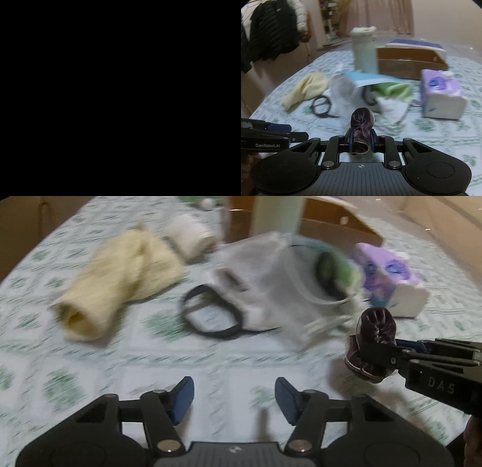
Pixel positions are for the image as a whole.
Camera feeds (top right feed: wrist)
point-to-point distance the pale green flask at column 363, row 51–the purple tissue pack at column 441, row 93: 21 centimeters
depth order the purple tissue pack at column 441, row 93 vs the pale green flask at column 363, row 51 - farther: the pale green flask
the cardboard box at column 409, row 66 depth (from camera): 32 centimeters
distance from camera to the dark purple velvet scrunchie at column 362, row 121: 13 centimeters
camera range to pixel column 303, row 115: 29 centimeters
3D distance between pixel column 303, row 115 and the dark purple velvet scrunchie at column 362, row 121: 23 centimeters
pixel column 424, row 109 depth estimate: 21 centimeters
lens-to-pixel column 298, row 47 distance: 128 centimeters
